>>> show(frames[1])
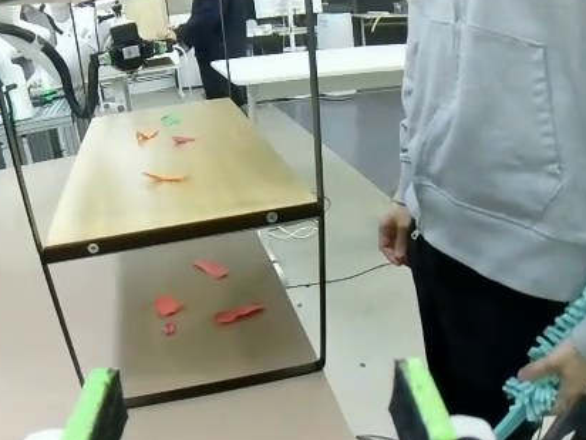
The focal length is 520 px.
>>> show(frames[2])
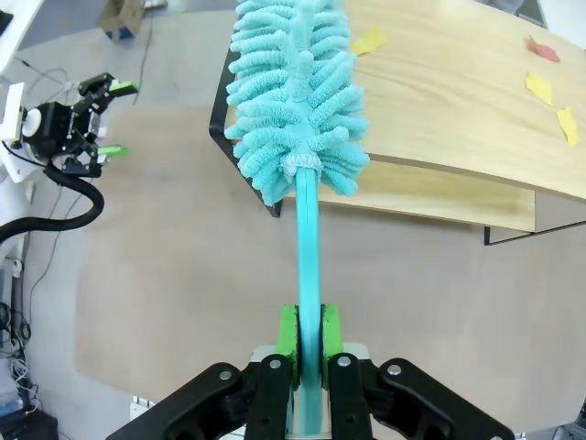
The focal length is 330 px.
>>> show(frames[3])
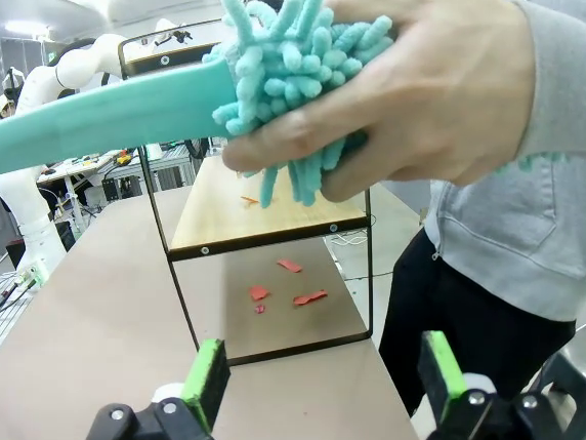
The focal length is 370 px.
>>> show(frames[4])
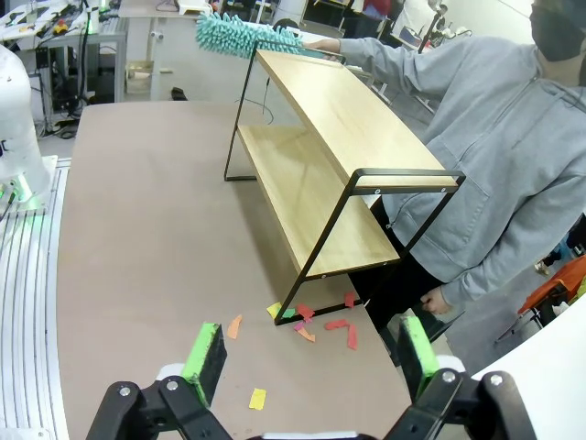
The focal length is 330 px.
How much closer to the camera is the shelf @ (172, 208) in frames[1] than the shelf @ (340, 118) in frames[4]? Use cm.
6.1 centimeters.
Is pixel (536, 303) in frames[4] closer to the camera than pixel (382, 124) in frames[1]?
Yes.
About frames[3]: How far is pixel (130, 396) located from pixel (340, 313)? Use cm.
Roughly 28.4 centimeters.
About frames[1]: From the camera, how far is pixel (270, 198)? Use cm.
Roughly 36.9 centimeters.
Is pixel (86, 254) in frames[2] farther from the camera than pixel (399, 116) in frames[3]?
Yes.
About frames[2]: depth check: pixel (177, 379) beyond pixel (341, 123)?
Yes.
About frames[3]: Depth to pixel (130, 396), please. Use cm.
Roughly 38.5 centimeters.
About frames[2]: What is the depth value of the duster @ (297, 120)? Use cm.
Roughly 14.5 centimeters.
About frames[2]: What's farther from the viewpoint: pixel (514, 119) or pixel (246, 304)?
Pixel (246, 304).
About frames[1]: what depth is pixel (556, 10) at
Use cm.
Roughly 36.7 centimeters.
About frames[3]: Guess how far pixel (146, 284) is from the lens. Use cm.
Roughly 63.6 centimeters.
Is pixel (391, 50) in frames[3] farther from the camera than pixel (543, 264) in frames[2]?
No.
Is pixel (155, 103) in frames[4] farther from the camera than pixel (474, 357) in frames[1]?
Yes.
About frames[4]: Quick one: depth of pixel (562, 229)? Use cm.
Roughly 45.0 centimeters.
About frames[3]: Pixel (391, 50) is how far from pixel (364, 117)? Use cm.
Roughly 2.8 centimeters.
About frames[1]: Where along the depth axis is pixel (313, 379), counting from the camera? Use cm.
Roughly 42.3 centimeters.
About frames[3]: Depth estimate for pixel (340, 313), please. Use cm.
Roughly 46.8 centimeters.
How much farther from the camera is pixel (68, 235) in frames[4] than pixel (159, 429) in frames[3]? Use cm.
50.9 centimeters.
